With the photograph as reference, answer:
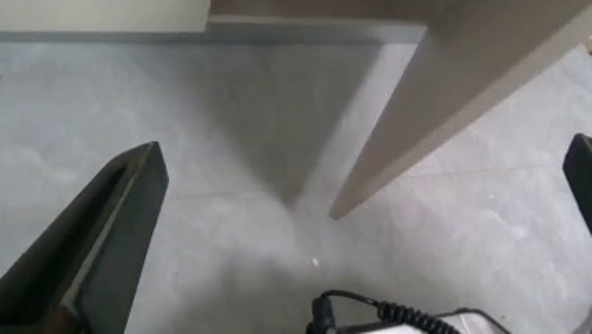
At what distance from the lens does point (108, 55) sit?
85.9cm

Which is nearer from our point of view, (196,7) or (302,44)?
(196,7)

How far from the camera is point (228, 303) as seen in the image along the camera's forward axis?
2.590 ft

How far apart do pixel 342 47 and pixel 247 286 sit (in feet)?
1.52

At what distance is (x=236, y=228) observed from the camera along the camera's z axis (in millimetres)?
829

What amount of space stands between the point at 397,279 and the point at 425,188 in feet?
0.57

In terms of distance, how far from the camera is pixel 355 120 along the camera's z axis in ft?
3.11

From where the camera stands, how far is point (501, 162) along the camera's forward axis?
1005mm

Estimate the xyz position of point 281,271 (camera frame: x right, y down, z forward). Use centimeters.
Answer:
(-2.2, 16.2, 82.7)

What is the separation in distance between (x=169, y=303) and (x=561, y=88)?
882 millimetres

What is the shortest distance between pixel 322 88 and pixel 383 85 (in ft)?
0.39

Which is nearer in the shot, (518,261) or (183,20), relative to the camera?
(183,20)

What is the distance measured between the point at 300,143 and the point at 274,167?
0.209 feet

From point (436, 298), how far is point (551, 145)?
417 mm

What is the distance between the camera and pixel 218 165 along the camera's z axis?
85.4cm

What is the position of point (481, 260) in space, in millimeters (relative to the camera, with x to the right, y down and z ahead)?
(328, 165, 928)

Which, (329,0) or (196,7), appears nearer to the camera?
(196,7)

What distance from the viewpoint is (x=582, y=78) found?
3.702ft

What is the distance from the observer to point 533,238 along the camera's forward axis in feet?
3.18

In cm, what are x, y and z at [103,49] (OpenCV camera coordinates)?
(-29.7, -18.2, 86.1)

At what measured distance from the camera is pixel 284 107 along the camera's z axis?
36.17 inches
